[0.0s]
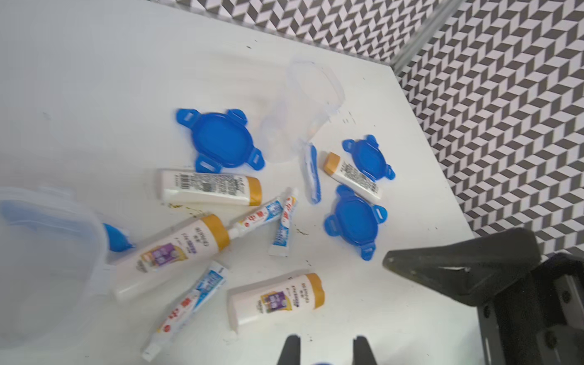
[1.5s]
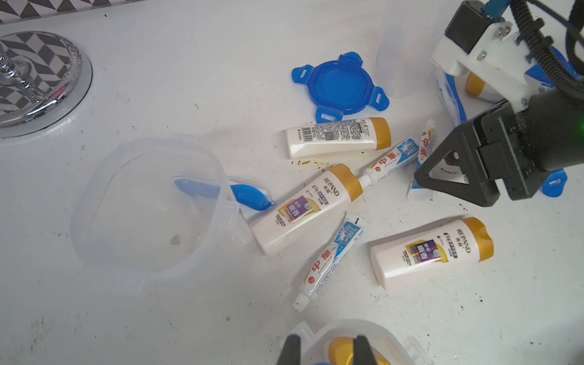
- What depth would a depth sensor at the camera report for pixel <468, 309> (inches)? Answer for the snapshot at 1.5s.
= 10.0
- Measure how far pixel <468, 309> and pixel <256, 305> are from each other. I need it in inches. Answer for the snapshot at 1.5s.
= 8.0
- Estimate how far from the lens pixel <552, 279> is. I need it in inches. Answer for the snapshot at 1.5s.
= 10.2
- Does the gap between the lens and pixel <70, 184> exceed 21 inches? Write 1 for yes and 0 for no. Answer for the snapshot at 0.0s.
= 0
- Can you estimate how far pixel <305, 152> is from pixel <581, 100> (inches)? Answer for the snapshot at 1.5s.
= 8.8
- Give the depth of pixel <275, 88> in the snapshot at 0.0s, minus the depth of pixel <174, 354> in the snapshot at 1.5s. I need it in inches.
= 11.2
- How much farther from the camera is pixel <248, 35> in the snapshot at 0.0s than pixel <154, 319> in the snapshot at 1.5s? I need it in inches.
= 11.8
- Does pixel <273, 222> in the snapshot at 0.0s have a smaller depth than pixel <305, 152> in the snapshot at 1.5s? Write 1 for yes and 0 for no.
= 0
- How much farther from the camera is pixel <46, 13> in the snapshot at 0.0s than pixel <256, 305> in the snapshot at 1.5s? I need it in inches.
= 4.8
